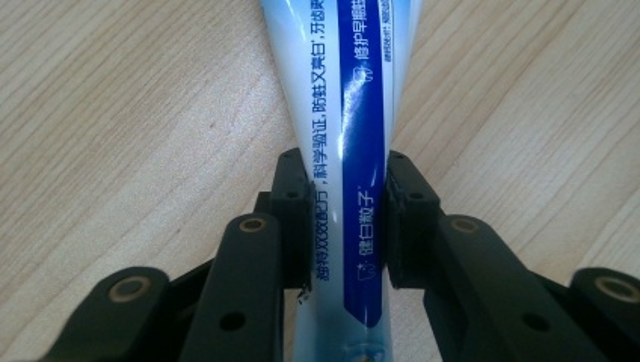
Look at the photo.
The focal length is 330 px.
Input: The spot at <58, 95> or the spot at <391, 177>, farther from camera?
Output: the spot at <58, 95>
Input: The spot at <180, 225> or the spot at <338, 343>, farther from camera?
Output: the spot at <180, 225>
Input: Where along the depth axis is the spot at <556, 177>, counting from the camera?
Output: roughly 12.9 cm
